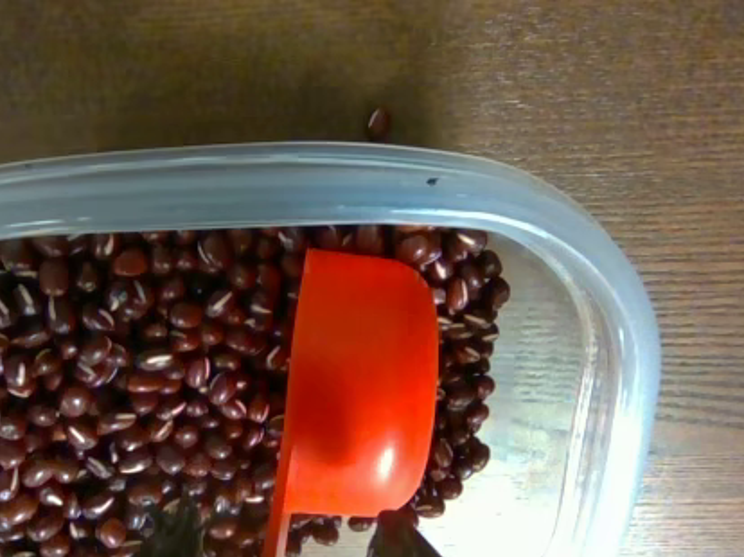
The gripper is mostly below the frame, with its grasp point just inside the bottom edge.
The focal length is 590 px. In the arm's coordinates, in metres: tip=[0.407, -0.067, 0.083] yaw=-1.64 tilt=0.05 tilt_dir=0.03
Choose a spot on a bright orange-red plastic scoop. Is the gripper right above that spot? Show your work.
Bright orange-red plastic scoop: at (363, 344)
Spot straight below the gripper: (293, 465)
Offset right in the image ≈ 0.013 m
Offset up in the image ≈ 0.021 m
Image right, in the arm's axes = (cos(yaw), sin(yaw)) = (cos(-1.64), sin(-1.64)) = (-0.069, -0.998)
Image up, in the arm's axes = (-sin(yaw), cos(yaw)) = (0.998, -0.069)
Move = offset right × image right + offset up × image up = 0.013 × (-0.069, -0.998) + 0.021 × (0.998, -0.069) = (0.020, -0.014) m
Target = tip + move = (0.407, -0.067) + (0.020, -0.014) = (0.427, -0.081) m
Distance to move = √(0.020² + (-0.014)²) = 0.024 m
Lined up (within 0.02 m)? 0.024 ≥ 0.02, so no
